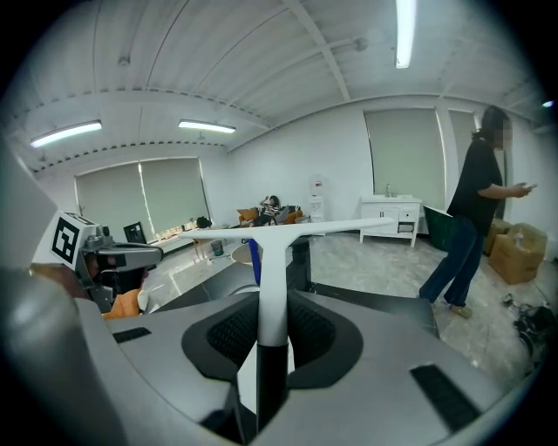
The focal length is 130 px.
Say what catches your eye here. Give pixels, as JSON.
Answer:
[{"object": "squeegee", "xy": [272, 261]}]

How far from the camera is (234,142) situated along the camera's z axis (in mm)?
3539

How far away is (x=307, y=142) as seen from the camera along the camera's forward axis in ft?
8.505

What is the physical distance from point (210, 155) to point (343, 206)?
3.921m

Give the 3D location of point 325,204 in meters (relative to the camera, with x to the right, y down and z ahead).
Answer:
(1.084, -0.497, 2.799)

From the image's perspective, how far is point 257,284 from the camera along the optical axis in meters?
0.477

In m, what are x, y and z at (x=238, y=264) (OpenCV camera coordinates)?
(-0.196, 0.194, 0.644)

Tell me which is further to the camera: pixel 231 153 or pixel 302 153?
pixel 231 153

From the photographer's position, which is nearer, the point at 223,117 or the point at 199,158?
the point at 223,117

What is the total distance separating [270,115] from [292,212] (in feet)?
7.689

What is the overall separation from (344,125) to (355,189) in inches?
51.54

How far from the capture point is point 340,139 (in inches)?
86.84

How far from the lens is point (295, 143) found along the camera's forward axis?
108.32 inches

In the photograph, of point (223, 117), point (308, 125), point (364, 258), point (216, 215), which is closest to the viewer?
point (364, 258)

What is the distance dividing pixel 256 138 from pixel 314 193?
2329 mm

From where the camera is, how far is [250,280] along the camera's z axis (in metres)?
0.518

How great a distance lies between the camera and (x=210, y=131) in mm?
2593

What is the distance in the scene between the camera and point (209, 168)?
3.487 metres
